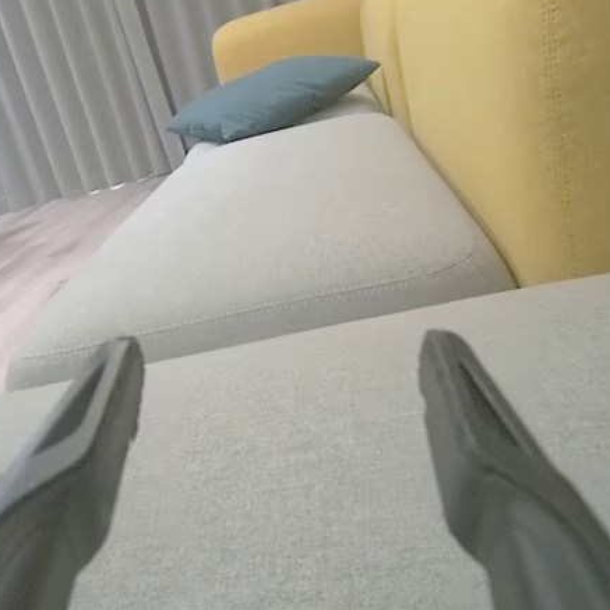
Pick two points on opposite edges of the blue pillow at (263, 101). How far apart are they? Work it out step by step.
Physical size: about 52.2 cm
Edge pixels: (183, 135), (363, 60)
Size in pixels = sqrt((363 - 183)^2 + (135 - 60)^2) = 195 px
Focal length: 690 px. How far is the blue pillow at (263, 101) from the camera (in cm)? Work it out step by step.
Distance from the camera = focal length * physical size / size in pixels = 690 * 52.2 / 195 = 184.7 cm
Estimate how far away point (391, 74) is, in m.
1.741
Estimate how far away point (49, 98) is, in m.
3.820
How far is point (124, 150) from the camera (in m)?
3.883
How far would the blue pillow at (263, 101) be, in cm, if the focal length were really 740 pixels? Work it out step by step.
Distance from the camera = focal length * physical size / size in pixels = 740 * 52.2 / 195 = 198.1 cm
